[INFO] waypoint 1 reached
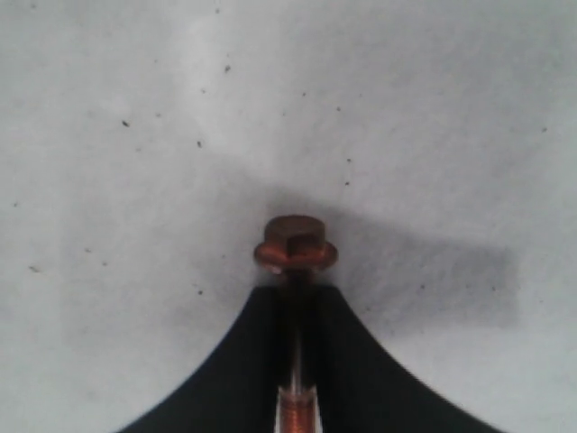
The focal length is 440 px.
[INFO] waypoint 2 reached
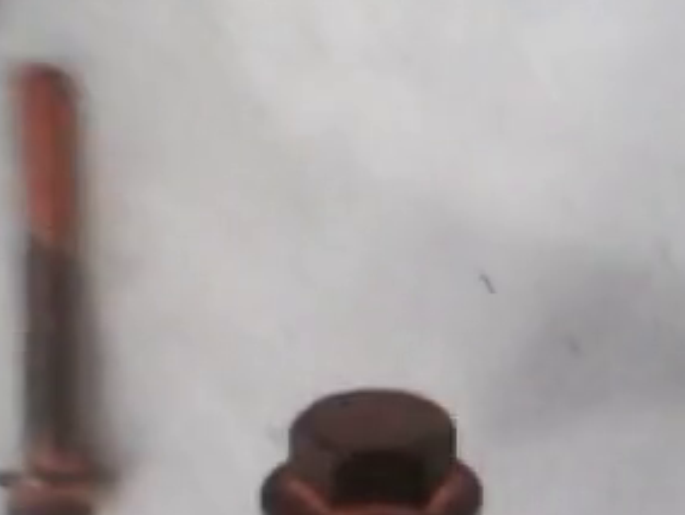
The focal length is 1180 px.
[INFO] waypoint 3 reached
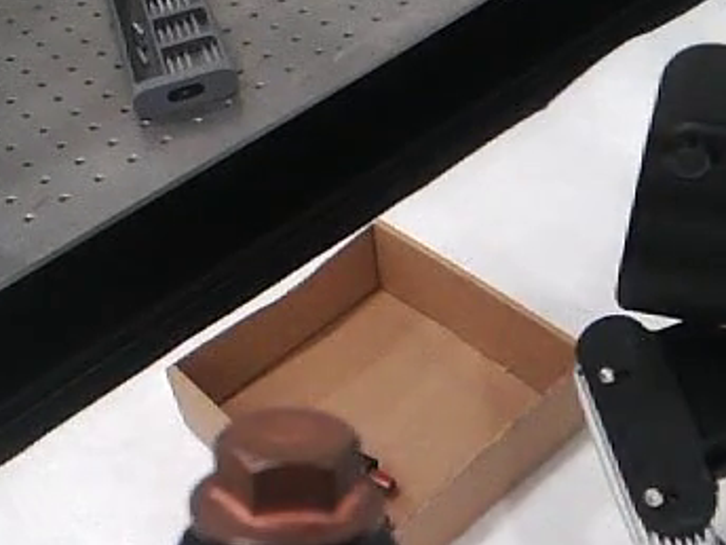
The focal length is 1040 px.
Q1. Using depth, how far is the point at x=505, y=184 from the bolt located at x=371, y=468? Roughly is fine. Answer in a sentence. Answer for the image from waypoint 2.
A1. The point at x=505, y=184 and the bolt located at x=371, y=468 sit about 16 cm from each other.

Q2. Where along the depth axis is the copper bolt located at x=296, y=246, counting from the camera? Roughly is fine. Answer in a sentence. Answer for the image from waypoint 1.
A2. The distance between the lens and the copper bolt located at x=296, y=246 is 11 cm.

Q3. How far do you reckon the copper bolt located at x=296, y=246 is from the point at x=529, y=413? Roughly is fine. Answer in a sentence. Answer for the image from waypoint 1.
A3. Taking depth into account, the copper bolt located at x=296, y=246 and the point at x=529, y=413 are 9 cm apart.

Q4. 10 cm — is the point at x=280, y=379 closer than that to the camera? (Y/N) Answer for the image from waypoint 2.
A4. N.

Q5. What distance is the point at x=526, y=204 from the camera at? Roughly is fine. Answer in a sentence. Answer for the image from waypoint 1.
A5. The estimated depth of the point at x=526, y=204 from the camera is 12 cm.

